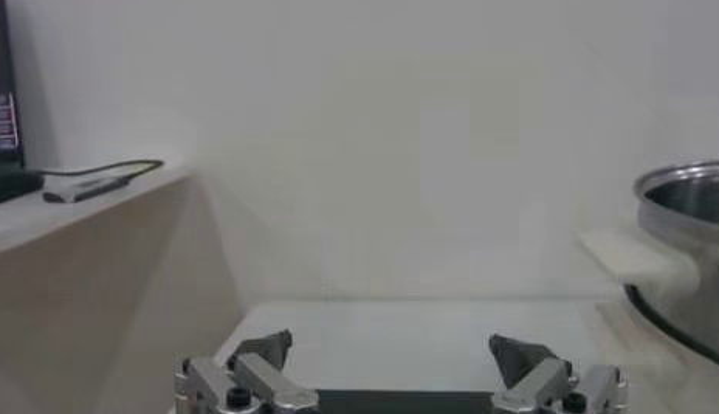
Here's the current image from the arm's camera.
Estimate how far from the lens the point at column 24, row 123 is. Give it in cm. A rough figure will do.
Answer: 75 centimeters
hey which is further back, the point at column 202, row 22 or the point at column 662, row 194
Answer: the point at column 202, row 22
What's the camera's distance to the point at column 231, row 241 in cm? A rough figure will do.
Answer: 75 centimeters
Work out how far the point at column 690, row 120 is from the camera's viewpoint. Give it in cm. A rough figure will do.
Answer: 62 centimeters
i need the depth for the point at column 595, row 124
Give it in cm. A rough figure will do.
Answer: 64 centimeters
